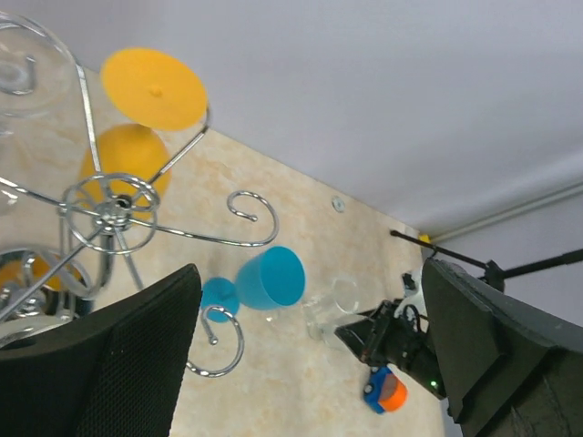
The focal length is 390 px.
I'd like the distance from the camera to the surface at (260, 18). Reply in plain English. Answer: 56.3 cm from the camera.
The surface at (524, 23) from the surface at (579, 315), distance? Reply in plain English. Answer: About 60.4 cm, straight-line.
Note to self: check how much farther the surface at (406, 290) is from the camera than the surface at (530, 360). Reply in plain English. Answer: 50.9 cm, approximately.
How big is the depth gap between the surface at (579, 315) and the surface at (35, 208)? Reply in plain English. Answer: The surface at (579, 315) is farther by 24.9 cm.
What is the distance between the surface at (35, 208) and the surface at (406, 290), measured point to point? Reply in plain English. Answer: approx 52.5 cm
I want to know how far the surface at (504, 324) is from the camera. Reply in plain English. Answer: 8.5 cm.
